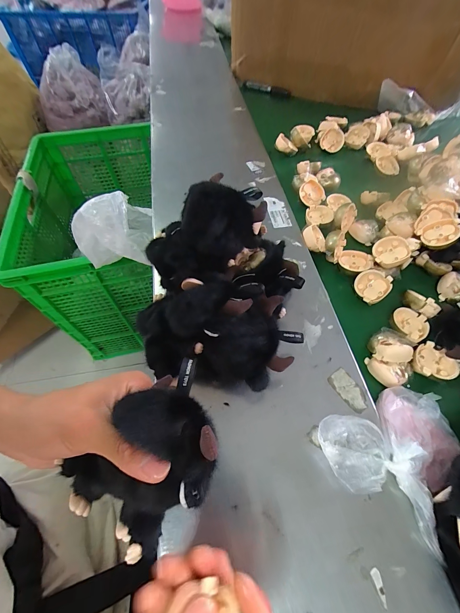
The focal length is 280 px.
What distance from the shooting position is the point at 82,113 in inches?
46.12

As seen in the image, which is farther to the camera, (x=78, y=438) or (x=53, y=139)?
(x=53, y=139)

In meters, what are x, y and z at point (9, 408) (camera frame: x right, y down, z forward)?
(-0.161, 0.075, 0.203)

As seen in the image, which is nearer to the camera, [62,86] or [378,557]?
[378,557]

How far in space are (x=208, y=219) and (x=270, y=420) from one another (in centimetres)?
22.8

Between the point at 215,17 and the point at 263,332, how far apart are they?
1.407 meters

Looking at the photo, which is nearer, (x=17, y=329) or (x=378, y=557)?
(x=378, y=557)

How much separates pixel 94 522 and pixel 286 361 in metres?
0.315

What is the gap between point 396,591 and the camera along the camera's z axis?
0.744ft

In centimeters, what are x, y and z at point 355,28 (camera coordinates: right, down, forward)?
(29.8, -66.2, 65.9)

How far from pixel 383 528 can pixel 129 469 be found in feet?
0.769

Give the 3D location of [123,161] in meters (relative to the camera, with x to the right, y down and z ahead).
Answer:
(-0.406, -0.552, 1.060)

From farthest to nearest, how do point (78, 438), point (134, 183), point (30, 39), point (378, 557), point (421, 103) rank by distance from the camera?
point (30, 39) → point (134, 183) → point (421, 103) → point (378, 557) → point (78, 438)

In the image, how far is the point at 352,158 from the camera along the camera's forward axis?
24.02 inches

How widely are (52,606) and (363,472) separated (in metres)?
0.360

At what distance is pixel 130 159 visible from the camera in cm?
106.1

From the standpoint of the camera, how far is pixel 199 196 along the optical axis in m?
0.304

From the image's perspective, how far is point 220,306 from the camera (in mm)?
284

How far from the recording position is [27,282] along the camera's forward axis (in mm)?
658

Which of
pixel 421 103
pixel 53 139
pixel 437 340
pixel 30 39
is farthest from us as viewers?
pixel 30 39

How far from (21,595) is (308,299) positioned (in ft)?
1.507

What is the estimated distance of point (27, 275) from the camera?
0.636 metres

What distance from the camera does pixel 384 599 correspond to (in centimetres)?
22.4
